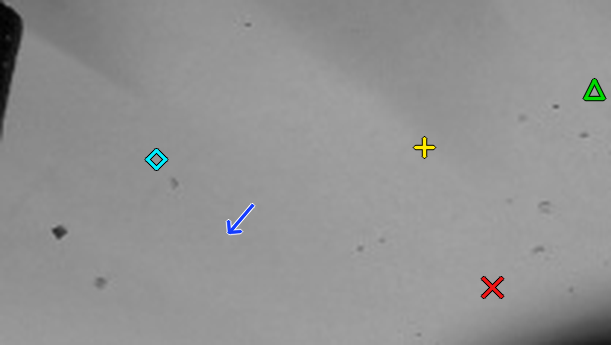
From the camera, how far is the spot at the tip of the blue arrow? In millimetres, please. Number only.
142

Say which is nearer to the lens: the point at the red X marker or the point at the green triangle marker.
point at the green triangle marker

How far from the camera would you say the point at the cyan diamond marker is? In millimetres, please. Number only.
131

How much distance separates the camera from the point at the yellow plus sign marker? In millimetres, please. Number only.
134

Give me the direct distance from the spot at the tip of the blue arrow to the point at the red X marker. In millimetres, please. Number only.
68

